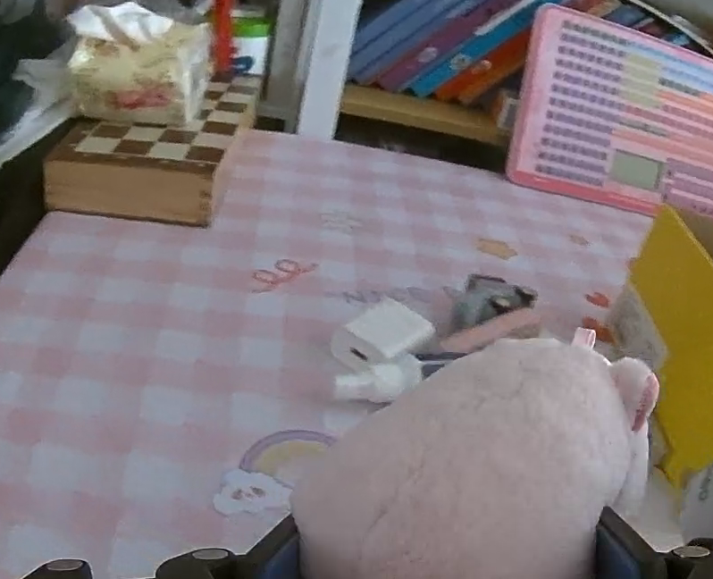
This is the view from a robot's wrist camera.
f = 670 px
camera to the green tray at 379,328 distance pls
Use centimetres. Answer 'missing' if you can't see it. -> missing
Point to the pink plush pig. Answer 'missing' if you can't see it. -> 472,514
